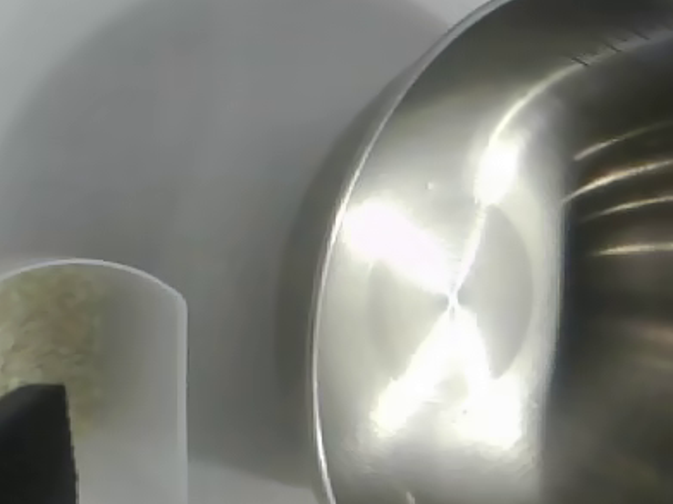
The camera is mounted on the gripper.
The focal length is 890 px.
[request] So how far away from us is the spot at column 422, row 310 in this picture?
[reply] About 34.3 cm.
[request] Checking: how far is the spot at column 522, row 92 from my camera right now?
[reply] About 32.4 cm.
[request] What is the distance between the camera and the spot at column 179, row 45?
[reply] About 30.1 cm.
